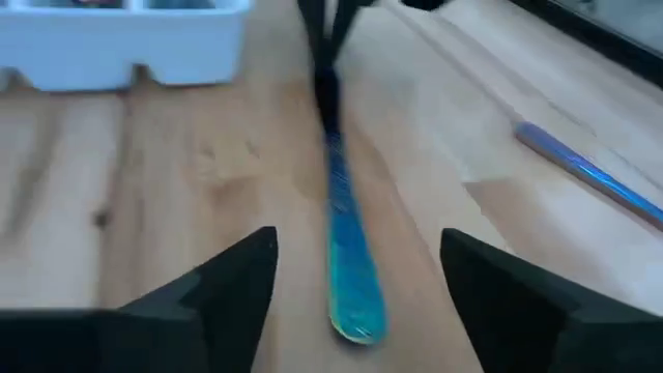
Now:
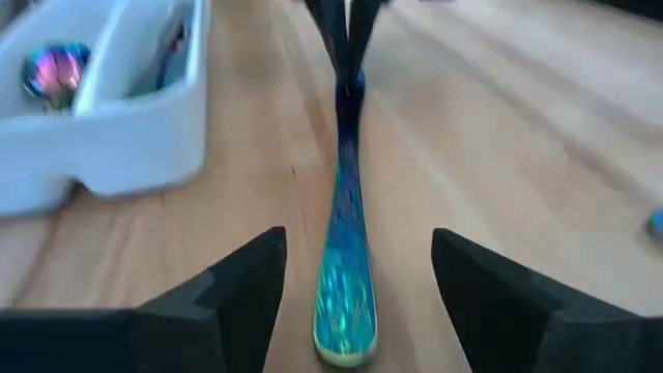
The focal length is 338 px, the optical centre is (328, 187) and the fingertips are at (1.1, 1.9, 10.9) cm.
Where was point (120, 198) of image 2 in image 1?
[172, 89]
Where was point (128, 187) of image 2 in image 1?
[184, 81]
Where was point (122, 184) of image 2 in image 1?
[180, 78]
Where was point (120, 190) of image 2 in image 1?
[178, 82]
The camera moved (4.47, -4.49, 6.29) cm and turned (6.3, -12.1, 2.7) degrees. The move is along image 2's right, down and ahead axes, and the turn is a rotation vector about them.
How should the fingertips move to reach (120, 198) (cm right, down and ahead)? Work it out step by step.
Same point in image 1: (172, 89)
Lens distortion: small
Without the rotation = (172, 89) rotated by (-6.3, 12.1, -2.7) degrees = (251, 139)
Shift in x = 251 − 120 = 131 px
Pixels from centre = 251 − 328 = -77 px
Depth = (focal length × move right − pixels from centre × move ahead) ÷ shift = (338 × 4.47 − (-77) × 6.29) ÷ 131 = (1510.86 − (-484.33)) ÷ 131 = 1995.19 ÷ 131 = 15.2 cm
Right of the camera = (x − centre x) × depth ÷ focal length = (120 − 328) × 15.2 ÷ 338 = -9.4 cm
Down from the camera = (y − centre y) × depth ÷ focal length = (198 − 187) × 15.2 ÷ 338 = 0.5 cm
Offset = (right, down, depth) − fingertips = (-9.4, 0.5, 15.2) − (1.1, 1.9, 10.9) = (-10.5, -1.4, 4.3) cm
If I closed now, would that point be between the fingertips? no
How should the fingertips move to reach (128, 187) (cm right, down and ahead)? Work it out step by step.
Same point in image 1: (184, 81)
Lens distortion: small
Without the rotation = (184, 81) rotated by (-6.3, 12.1, -2.7) degrees = (262, 131)
Shift in x = 262 − 128 = 134 px
Pixels from centre = 262 − 328 = -66 px
Depth = (focal length × move right − pixels from centre × move ahead) ÷ shift = (338 × 4.47 − (-66) × 6.29) ÷ 134 = (1510.86 − (-415.14)) ÷ 134 = 1926 ÷ 134 = 14.4 cm
Right of the camera = (x − centre x) × depth ÷ focal length = (128 − 328) × 14.4 ÷ 338 = -8.5 cm
Down from the camera = (y − centre y) × depth ÷ focal length = (187 − 187) × 14.4 ÷ 338 = 0.0 cm
Offset = (right, down, depth) − fingertips = (-8.5, 0.0, 14.4) − (1.1, 1.9, 10.9) = (-9.6, -1.9, 3.5) cm
If I closed now, would that point be between the fingertips? no
